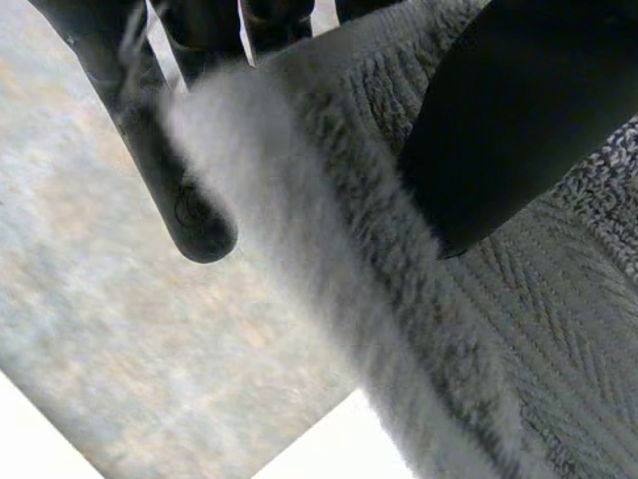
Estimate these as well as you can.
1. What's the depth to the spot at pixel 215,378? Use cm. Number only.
68
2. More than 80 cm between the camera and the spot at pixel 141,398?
No.
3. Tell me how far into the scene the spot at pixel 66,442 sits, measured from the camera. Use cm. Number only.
64
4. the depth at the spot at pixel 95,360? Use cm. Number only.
65
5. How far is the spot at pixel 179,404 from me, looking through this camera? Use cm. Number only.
67
